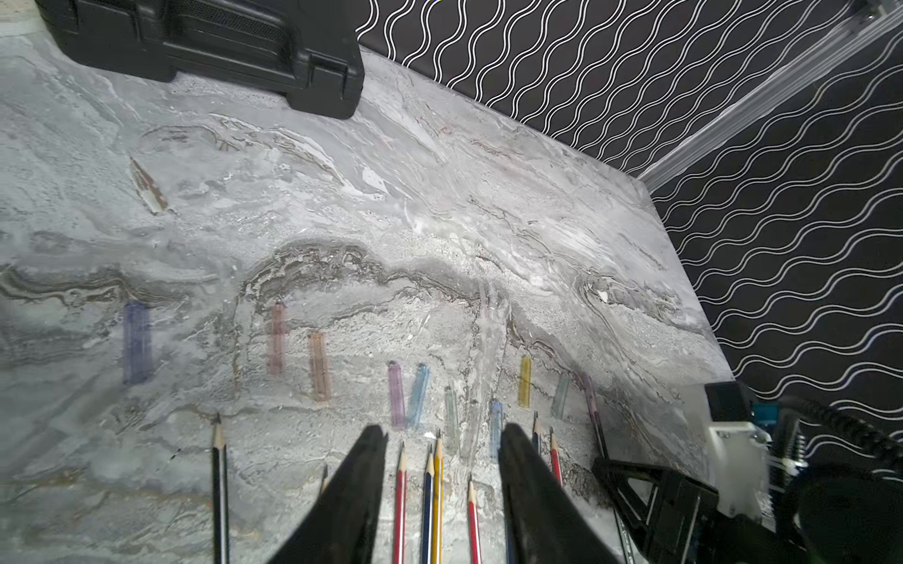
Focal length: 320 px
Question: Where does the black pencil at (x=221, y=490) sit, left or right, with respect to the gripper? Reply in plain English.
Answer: With respect to the fingers, the black pencil at (x=221, y=490) is located on the left.

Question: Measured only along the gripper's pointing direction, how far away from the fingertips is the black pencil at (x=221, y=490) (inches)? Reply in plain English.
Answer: The remaining forward travel before the fingers are even with the black pencil at (x=221, y=490) is 1.8 inches.

